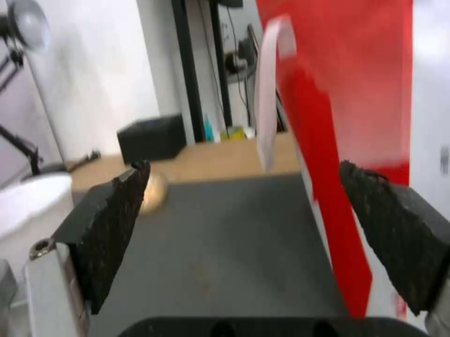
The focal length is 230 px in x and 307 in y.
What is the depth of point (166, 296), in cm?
33.9
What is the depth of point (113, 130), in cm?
95.3
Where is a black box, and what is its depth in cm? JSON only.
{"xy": [158, 138], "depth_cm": 76.4}
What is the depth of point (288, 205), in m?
0.452
